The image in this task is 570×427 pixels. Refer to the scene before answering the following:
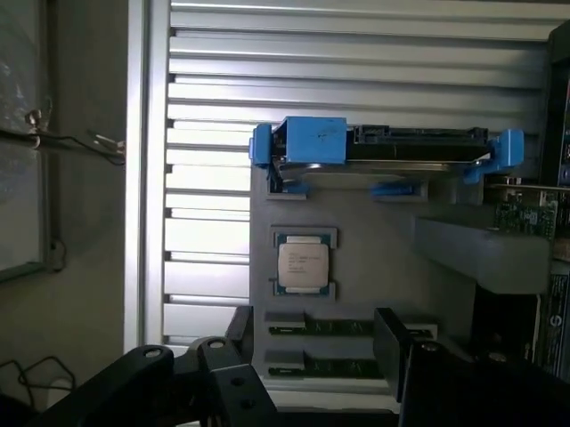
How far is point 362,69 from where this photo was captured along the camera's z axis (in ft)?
1.00

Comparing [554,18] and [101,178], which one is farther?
[101,178]

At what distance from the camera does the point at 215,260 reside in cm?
31.9

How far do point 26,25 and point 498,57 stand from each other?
1238 millimetres

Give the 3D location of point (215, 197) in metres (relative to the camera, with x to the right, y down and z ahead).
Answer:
(-0.062, -0.019, 0.316)

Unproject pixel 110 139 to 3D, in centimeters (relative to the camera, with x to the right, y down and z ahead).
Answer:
(-54.5, -24.7, 109.5)

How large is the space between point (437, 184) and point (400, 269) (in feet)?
0.27

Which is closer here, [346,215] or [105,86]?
[346,215]

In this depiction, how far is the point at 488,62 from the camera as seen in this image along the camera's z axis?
0.992 feet

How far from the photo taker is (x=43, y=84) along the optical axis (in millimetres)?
1029

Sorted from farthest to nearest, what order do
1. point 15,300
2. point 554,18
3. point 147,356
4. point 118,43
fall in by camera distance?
point 15,300 > point 118,43 > point 554,18 > point 147,356

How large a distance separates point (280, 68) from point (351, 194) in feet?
0.42

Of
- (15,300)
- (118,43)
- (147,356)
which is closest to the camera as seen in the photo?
(147,356)

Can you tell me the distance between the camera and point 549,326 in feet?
0.98

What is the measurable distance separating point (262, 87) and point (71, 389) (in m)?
1.33

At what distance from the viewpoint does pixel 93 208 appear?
3.756 feet

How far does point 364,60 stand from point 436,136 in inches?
7.13

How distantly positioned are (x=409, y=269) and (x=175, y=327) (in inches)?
8.60

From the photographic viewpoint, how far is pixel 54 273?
3.826 feet

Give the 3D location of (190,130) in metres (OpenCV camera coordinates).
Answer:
(-0.084, -0.078, 0.313)

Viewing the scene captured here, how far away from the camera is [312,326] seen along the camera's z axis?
0.976ft

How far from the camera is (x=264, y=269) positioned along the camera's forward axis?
1.018 feet

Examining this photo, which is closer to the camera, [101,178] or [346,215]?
[346,215]
